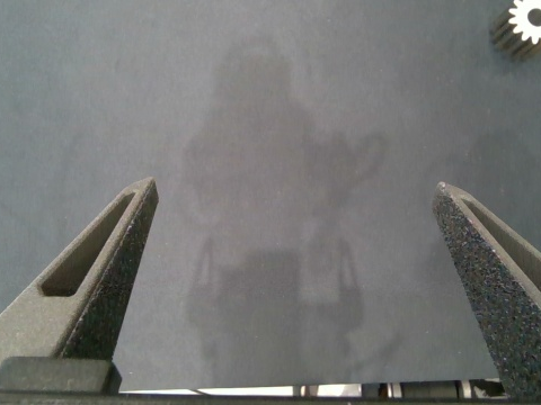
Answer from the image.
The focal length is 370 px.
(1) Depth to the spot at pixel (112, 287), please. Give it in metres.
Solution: 0.086
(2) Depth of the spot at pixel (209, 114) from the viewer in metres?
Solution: 0.292
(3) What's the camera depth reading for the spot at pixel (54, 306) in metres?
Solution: 0.071
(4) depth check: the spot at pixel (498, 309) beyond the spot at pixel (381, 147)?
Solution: No
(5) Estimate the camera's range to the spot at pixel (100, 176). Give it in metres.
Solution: 0.285
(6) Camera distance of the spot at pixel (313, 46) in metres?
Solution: 0.300
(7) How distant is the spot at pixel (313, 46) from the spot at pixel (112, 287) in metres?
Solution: 0.271
